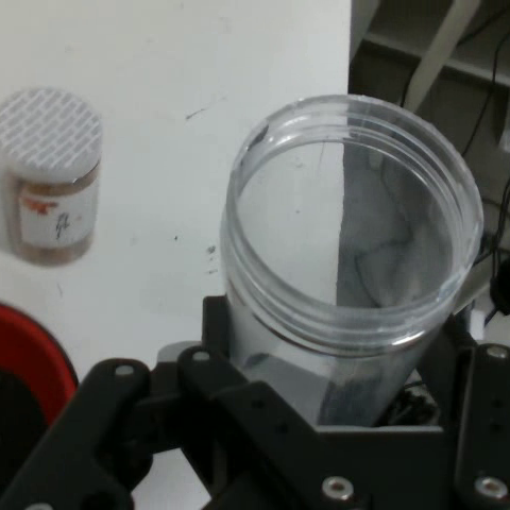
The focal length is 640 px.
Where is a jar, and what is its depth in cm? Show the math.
Position in the image: (46, 130)
Edge pixels: (2, 176), (98, 176)
Span in the image = 98 − 2 = 96 px
Real span ≈ 5.7 cm
Distance = focal length × real span / span in the image = 640 × 5.7 / 96 = 38.0 cm
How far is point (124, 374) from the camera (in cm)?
13.8
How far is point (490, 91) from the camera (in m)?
1.502
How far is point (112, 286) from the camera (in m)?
0.474
